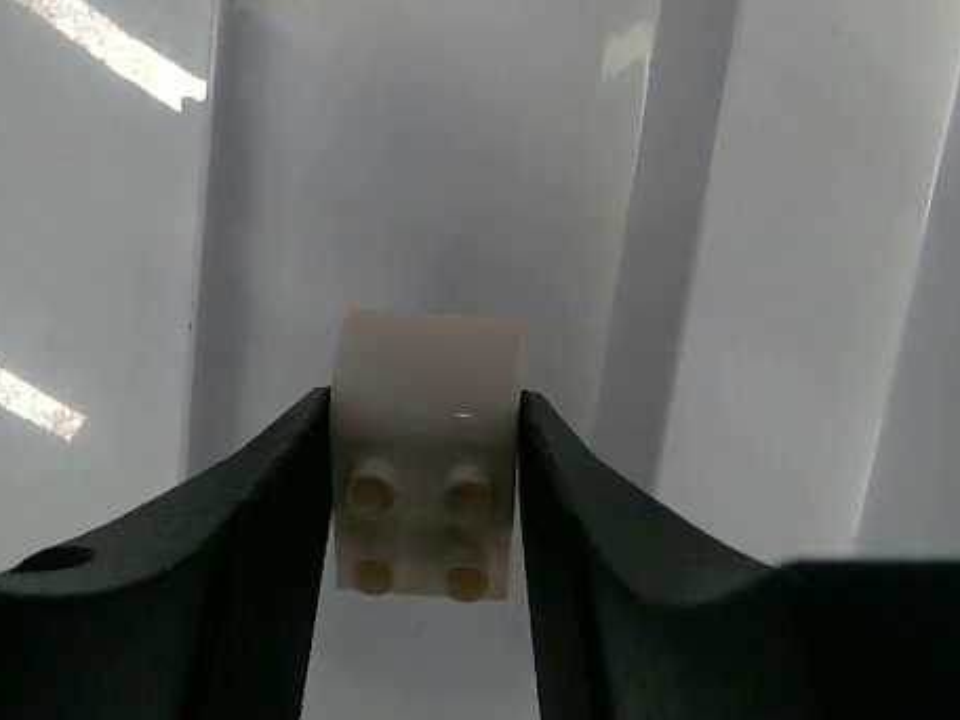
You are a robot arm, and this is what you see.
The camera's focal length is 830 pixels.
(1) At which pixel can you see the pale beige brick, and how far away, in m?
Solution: (424, 460), 0.13 m
